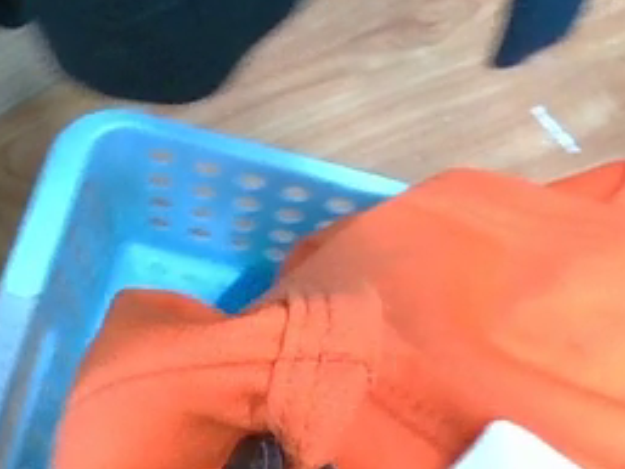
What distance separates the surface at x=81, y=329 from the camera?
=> 331 millimeters
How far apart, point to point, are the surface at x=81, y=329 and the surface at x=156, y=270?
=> 41 millimeters
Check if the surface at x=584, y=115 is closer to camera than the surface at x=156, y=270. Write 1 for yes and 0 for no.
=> 0
